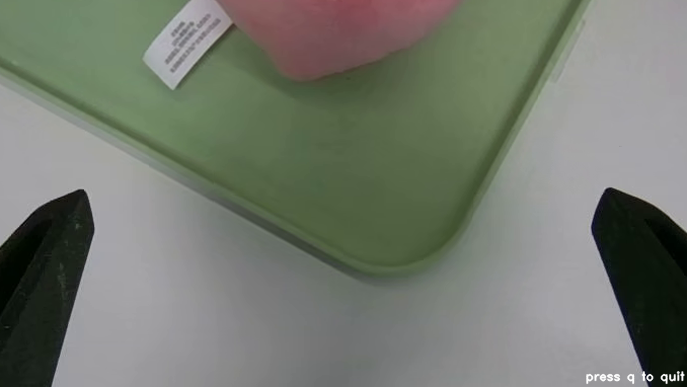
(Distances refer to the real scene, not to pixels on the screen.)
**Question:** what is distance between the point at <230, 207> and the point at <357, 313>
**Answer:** around 7.1 cm

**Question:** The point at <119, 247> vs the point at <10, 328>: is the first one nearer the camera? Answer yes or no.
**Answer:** no

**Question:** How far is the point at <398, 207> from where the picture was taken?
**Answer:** around 27.7 cm

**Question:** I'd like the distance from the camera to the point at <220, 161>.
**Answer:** around 28.7 cm

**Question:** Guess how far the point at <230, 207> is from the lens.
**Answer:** around 28.2 cm

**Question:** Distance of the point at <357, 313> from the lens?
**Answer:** around 26.9 cm

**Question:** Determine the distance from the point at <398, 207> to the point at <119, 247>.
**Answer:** around 12.4 cm

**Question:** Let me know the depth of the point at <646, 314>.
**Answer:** around 10.1 cm

